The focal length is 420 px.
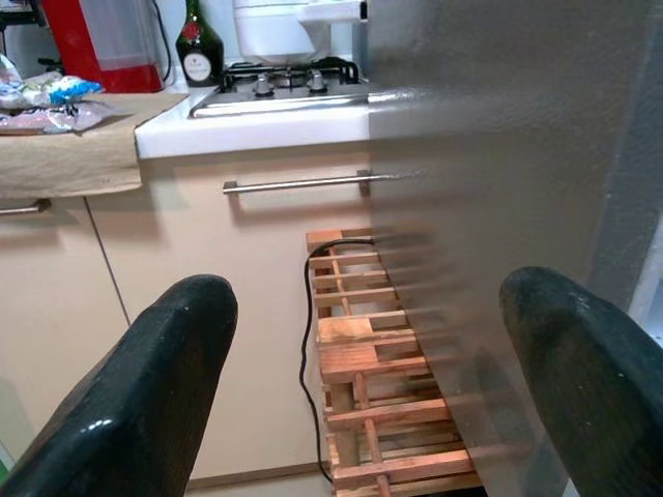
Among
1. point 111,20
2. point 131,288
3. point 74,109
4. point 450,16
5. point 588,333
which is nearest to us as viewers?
point 588,333

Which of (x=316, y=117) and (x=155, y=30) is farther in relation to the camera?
(x=155, y=30)

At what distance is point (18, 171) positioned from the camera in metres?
0.50

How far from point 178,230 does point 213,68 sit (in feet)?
1.57

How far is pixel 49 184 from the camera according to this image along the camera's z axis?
512mm

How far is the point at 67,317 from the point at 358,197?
479mm

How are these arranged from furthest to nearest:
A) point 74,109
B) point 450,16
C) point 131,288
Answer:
point 131,288 → point 74,109 → point 450,16

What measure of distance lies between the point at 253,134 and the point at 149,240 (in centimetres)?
21.7

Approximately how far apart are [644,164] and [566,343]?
87mm

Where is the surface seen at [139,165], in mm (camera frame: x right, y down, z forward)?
(-245, -105, 530)

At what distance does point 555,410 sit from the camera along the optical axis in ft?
0.26

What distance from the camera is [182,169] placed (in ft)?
1.79

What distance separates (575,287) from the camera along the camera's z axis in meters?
0.08

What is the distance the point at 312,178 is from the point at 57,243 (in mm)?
365

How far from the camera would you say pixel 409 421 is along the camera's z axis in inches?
12.63

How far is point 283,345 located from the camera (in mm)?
705

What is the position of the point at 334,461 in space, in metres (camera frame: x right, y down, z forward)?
(0.001, 0.153, 0.300)

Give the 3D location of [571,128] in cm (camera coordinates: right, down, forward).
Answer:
(8.5, -4.3, 14.8)

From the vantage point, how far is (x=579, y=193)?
147mm

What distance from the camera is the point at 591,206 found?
142 mm

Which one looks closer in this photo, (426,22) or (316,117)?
(426,22)

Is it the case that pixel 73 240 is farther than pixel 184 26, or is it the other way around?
pixel 184 26

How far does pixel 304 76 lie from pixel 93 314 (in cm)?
51.3
